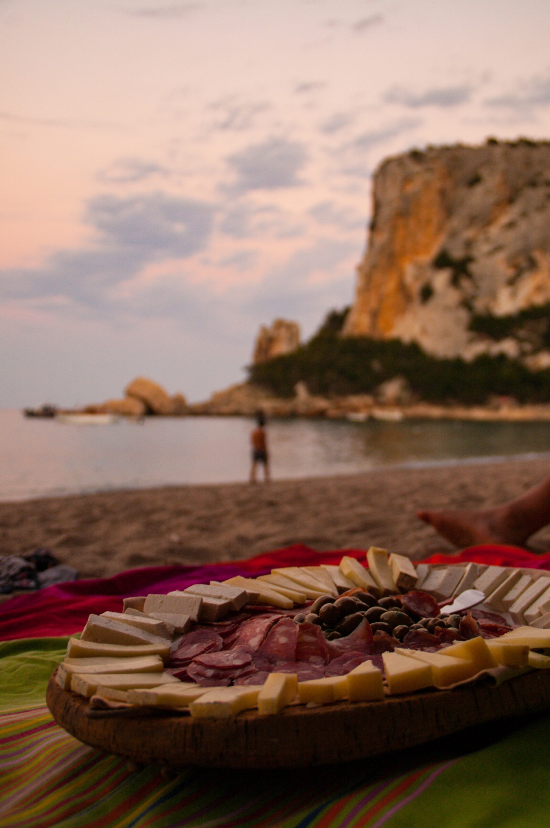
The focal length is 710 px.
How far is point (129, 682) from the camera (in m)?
0.527
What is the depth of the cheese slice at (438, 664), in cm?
52.3
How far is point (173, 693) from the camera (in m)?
0.497
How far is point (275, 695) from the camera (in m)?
0.497
